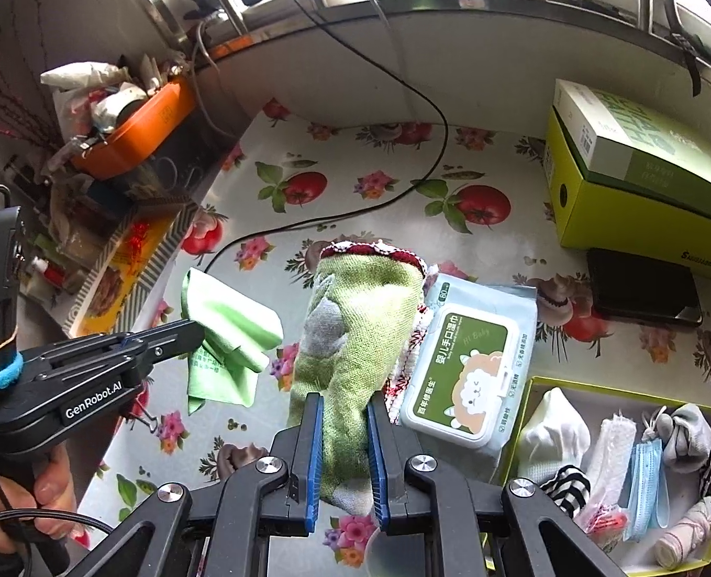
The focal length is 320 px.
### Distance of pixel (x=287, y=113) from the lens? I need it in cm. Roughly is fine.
49 centimeters

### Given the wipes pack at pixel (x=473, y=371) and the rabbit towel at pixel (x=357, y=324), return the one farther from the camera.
the wipes pack

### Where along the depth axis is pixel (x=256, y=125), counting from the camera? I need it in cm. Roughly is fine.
45 centimeters

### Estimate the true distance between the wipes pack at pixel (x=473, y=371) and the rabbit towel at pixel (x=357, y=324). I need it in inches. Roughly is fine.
5 inches

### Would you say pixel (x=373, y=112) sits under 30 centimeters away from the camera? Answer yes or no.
no

